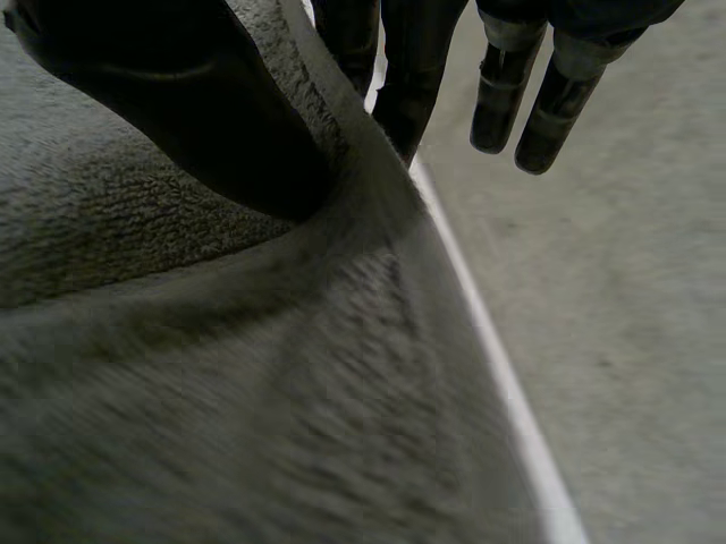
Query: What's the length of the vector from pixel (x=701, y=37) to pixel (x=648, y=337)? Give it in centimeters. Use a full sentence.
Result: Between pixel (x=701, y=37) and pixel (x=648, y=337), the distance is 32.7 centimeters.
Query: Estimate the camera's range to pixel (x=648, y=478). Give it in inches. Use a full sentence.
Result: The depth of pixel (x=648, y=478) is 20.0 inches.
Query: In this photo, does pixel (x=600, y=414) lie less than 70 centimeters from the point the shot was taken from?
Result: yes
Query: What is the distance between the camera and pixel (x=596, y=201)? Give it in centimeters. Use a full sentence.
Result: Seen from the camera, pixel (x=596, y=201) lies at a depth of 53.1 centimeters.
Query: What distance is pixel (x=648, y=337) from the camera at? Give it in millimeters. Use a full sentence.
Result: From the lens, pixel (x=648, y=337) is about 505 millimeters away.
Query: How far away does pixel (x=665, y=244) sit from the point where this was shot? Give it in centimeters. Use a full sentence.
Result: Relative to the camera, pixel (x=665, y=244) sits at a depth of 49.4 centimeters.
